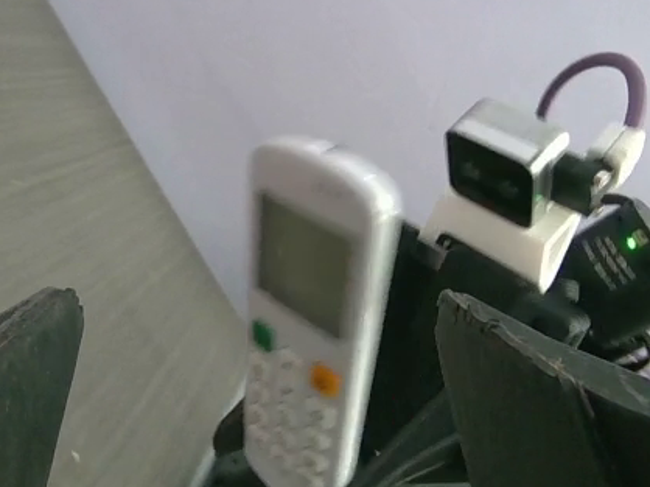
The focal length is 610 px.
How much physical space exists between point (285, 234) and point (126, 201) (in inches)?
19.77

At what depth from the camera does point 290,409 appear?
0.200m

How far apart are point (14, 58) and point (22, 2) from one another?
101 millimetres

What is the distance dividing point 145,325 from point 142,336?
0.015m

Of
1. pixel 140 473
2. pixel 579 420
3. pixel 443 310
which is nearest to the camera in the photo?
pixel 579 420

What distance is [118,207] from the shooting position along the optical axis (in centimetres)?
60.4

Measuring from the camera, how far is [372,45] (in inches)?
26.77

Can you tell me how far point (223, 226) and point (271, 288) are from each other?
577 mm

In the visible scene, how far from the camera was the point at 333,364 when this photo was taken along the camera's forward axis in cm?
17.8

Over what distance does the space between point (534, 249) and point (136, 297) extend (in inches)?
16.08

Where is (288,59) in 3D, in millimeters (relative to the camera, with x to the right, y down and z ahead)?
(-42, -209, 689)

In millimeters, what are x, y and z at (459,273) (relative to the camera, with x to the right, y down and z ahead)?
(55, 12, 259)

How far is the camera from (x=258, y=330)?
195 millimetres

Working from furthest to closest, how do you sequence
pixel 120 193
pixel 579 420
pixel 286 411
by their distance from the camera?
1. pixel 120 193
2. pixel 286 411
3. pixel 579 420

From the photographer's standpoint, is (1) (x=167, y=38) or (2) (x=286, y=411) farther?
(1) (x=167, y=38)

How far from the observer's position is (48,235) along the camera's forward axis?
0.483 metres

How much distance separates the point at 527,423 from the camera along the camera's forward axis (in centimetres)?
10.3

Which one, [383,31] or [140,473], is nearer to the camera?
[140,473]

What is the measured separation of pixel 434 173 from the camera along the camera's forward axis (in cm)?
71.8

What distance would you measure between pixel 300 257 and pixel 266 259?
1.4 cm

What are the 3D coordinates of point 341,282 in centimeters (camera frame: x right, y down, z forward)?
(0.4, 1.0, 16.2)

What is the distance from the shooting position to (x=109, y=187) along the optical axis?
60.7 cm

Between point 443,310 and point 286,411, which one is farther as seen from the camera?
point 286,411
